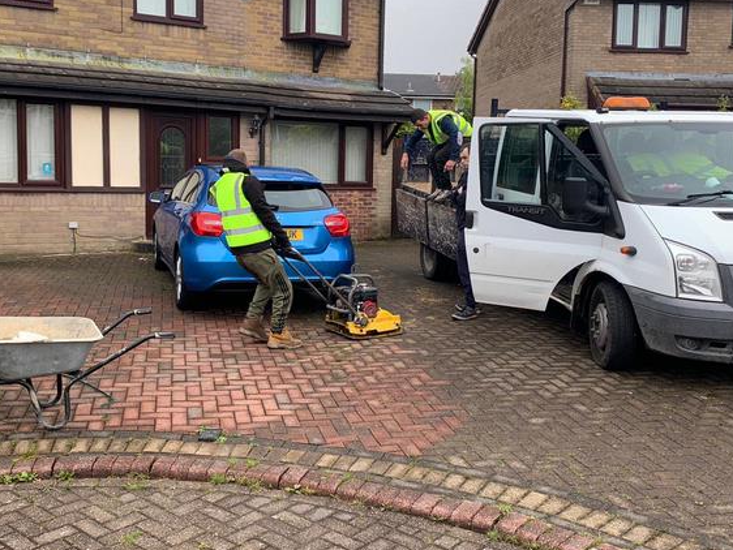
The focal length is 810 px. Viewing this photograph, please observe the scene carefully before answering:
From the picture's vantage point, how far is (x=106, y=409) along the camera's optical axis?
548cm

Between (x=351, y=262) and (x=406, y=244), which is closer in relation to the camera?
(x=351, y=262)

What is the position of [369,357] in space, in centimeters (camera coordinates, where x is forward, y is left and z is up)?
(707, -2, -72)

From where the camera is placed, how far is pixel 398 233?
1708 centimetres

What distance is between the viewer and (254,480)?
14.7ft

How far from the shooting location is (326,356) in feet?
23.3

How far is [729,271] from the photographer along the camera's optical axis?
584 centimetres

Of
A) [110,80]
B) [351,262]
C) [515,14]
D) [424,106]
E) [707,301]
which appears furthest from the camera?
[424,106]

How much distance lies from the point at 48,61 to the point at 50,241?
3.04 meters

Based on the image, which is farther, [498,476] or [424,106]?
[424,106]

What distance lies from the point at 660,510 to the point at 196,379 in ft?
11.5

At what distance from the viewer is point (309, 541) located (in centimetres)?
384

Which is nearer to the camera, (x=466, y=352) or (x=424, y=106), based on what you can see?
(x=466, y=352)

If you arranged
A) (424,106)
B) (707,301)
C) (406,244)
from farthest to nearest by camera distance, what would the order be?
(424,106), (406,244), (707,301)

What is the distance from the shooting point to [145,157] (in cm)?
1396

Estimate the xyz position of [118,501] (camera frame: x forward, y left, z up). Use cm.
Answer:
(419, 131, -120)

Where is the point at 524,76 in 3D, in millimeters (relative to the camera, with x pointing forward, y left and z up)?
(25553, -4943, 6239)

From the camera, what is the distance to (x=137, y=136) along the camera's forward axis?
1392 centimetres

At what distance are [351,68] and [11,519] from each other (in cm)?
1411

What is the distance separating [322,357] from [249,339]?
36.7 inches

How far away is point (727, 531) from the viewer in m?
4.08

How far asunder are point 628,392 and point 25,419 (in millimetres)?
4331

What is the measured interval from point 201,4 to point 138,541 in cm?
1291
